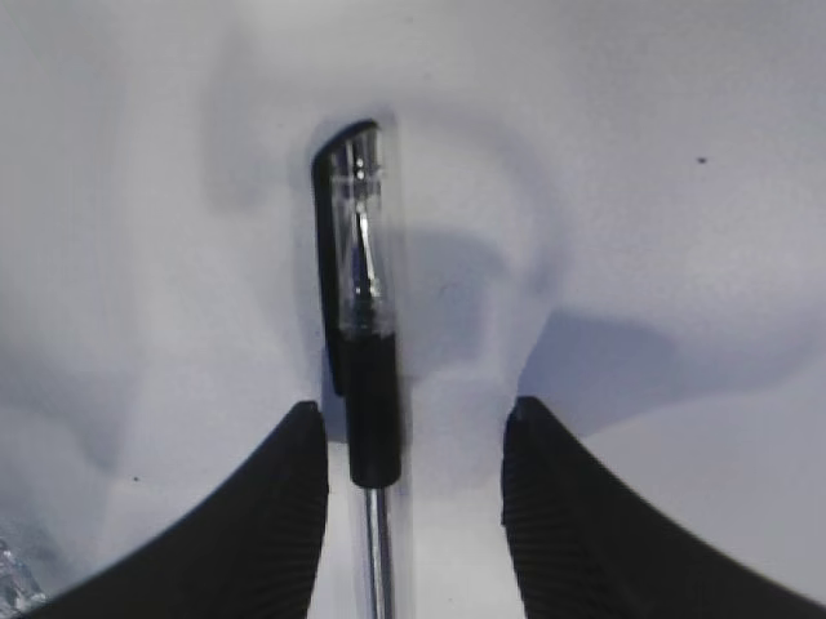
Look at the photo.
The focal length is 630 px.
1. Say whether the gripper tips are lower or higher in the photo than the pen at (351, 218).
lower
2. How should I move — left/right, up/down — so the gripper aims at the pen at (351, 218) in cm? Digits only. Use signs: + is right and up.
-1, 4
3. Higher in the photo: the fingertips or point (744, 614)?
the fingertips
